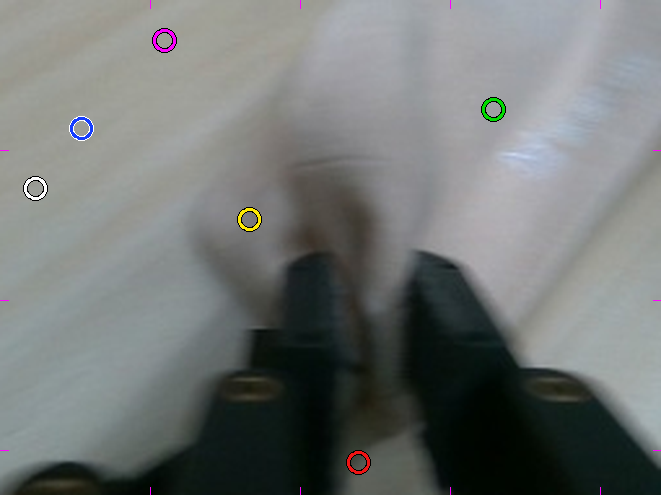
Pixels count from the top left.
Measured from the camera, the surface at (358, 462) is 108 millimeters away.
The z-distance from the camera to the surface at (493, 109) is 136 millimeters.
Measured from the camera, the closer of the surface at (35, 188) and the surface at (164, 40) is the surface at (35, 188).
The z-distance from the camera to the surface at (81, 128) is 135 millimeters.
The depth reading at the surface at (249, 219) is 117 millimeters.
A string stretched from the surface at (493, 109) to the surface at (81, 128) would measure 99 millimeters.
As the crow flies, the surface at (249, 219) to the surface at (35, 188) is 53 millimeters.
